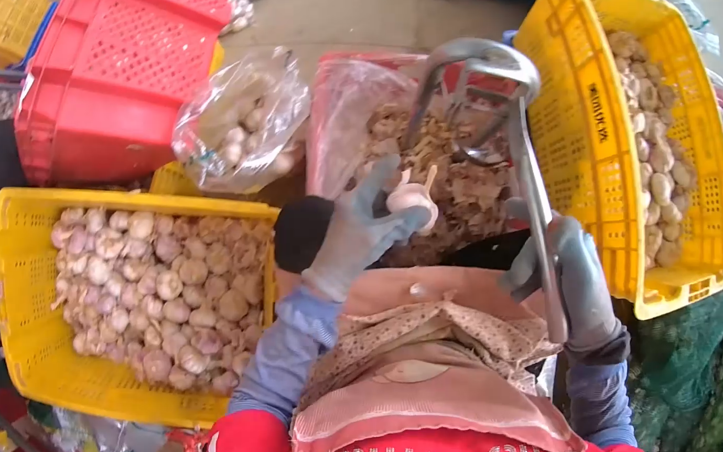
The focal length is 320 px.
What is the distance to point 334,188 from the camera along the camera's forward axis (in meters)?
0.64

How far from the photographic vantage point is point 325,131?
1.949 ft

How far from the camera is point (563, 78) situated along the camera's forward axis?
43.7 centimetres

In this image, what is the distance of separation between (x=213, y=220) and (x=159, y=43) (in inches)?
14.14

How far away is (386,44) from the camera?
0.93 m

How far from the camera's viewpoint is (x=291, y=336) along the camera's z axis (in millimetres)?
338

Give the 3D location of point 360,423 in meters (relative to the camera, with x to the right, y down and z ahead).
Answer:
(0.001, 0.167, 0.237)

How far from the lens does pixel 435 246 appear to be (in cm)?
70.2

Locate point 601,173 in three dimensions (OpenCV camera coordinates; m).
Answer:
(0.358, -0.078, 0.378)

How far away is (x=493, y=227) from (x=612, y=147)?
328 mm

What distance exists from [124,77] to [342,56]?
416 millimetres

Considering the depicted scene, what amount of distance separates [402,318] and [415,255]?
0.29 m

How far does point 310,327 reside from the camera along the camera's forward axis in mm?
332

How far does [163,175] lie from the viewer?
24.29 inches

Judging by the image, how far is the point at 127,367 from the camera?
1.667ft

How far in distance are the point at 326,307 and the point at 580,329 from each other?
27.7 cm

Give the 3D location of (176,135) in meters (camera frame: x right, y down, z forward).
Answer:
(-0.268, -0.134, 0.401)
